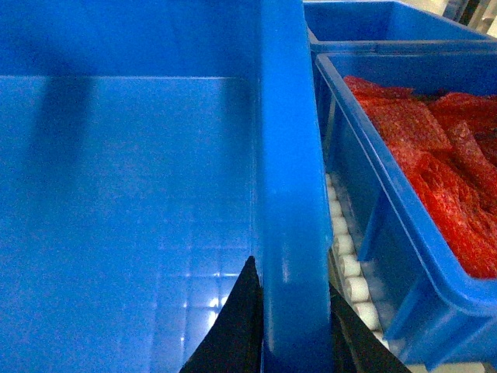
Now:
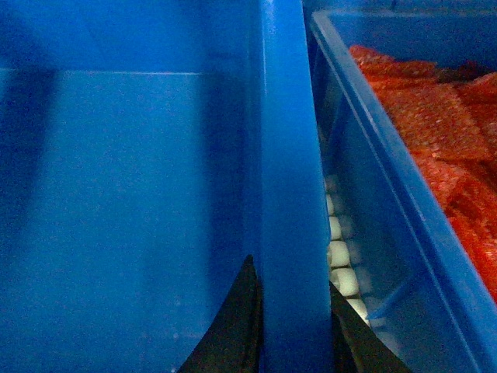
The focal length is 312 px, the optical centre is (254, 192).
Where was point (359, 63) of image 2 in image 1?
[351, 88]
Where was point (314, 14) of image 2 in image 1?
[318, 55]
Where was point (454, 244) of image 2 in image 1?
[395, 167]
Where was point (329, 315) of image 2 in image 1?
on the gripper
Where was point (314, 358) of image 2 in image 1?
on the gripper
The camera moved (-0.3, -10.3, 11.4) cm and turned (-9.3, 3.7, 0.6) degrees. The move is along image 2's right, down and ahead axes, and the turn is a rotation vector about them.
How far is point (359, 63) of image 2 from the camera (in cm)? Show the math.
Match in image 1: (351, 88)
Lens distortion: small
With the camera's turn undone = (351, 88) rotated by (9.3, -3.7, -0.6) degrees = (334, 30)
Shift in y = 30 − 63 = -33 px
Pixels from centre = 30 − 192 = -162 px
Depth = (focal length × move down − pixels from centre × move ahead) ÷ shift = (312 × (-10.3) − (-162) × 11.4) ÷ (-33) = (-3213.6 − (-1846.8)) ÷ (-33) = -1366.8 ÷ (-33) = 41.4 cm
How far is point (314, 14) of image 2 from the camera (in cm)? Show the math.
Match in image 1: (318, 55)
Lens distortion: small
With the camera's turn undone = (318, 55) rotated by (9.3, -3.7, -0.6) degrees = (300, -9)
Shift in y = -9 − 14 = -23 px
Pixels from centre = -9 − 192 = -201 px
Depth = (focal length × move down − pixels from centre × move ahead) ÷ shift = (312 × (-10.3) − (-201) × 11.4) ÷ (-23) = (-3213.6 − (-2291.4)) ÷ (-23) = -922.2 ÷ (-23) = 40.1 cm
